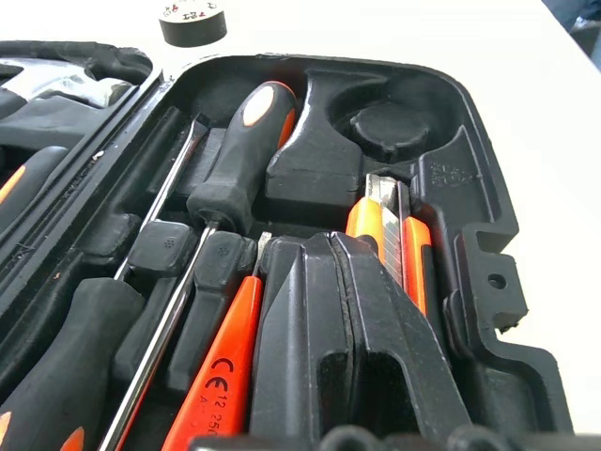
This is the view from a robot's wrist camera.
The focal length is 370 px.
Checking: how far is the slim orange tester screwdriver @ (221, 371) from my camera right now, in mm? It's about 95 mm away.
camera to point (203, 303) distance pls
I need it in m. It's about 0.112 m away.
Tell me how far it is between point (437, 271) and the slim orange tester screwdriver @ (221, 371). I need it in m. ~0.071 m
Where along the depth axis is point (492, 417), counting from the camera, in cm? 8.5 cm from the camera.
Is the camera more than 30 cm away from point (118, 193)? No
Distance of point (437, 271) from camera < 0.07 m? No
